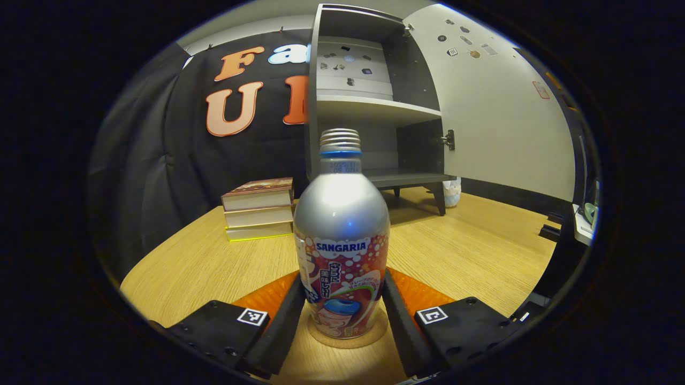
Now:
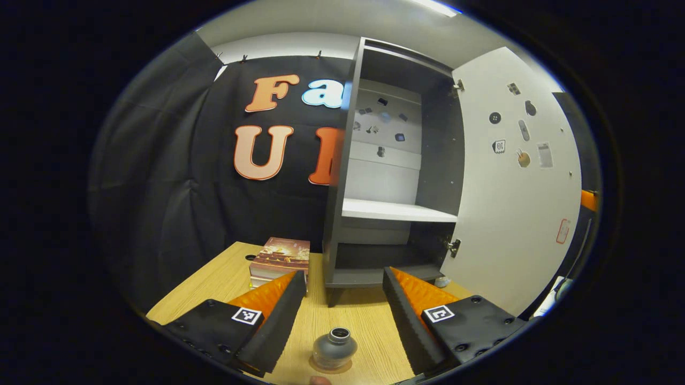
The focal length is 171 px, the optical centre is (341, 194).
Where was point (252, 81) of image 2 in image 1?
[219, 59]
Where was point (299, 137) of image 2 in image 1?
[269, 88]
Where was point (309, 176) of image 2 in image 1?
[283, 118]
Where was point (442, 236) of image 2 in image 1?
[432, 136]
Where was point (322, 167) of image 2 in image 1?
[295, 108]
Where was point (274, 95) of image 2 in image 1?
[241, 63]
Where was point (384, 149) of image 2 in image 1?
[353, 80]
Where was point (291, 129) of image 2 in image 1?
[260, 83]
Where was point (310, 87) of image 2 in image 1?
[275, 52]
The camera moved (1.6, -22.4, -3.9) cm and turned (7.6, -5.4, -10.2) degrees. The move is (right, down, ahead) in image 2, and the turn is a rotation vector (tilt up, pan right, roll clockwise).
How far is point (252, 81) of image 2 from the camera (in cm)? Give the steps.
Same point in image 1: (219, 59)
Lens distortion: too large to triangulate
Depth ≈ 70.4 cm
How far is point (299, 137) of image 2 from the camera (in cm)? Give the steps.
Same point in image 1: (269, 88)
Lens distortion: too large to triangulate
Depth ≈ 74.9 cm
